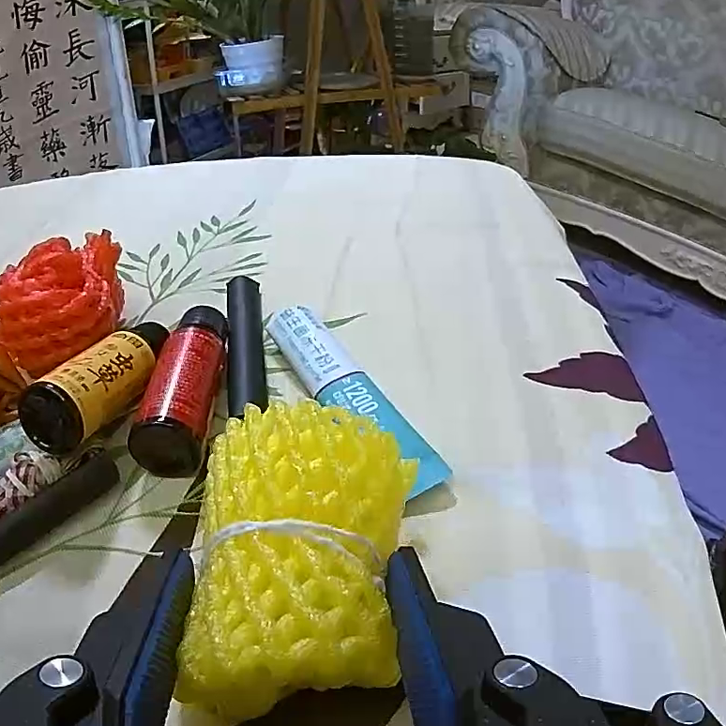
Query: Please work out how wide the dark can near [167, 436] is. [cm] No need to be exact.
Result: 2 centimetres
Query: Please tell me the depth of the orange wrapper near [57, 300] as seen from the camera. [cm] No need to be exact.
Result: 19 centimetres
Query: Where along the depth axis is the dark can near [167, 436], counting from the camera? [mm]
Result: 168 millimetres
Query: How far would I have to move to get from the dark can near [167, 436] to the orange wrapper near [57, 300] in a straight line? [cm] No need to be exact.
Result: 7 centimetres
